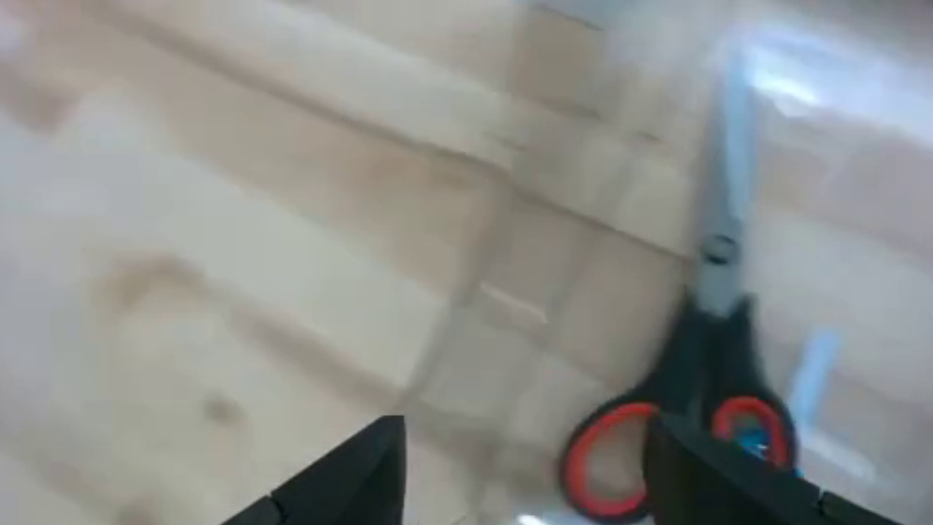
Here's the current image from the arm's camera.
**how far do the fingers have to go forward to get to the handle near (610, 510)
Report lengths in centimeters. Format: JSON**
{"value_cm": 10}

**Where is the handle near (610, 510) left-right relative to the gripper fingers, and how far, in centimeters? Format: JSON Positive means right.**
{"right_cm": 4}

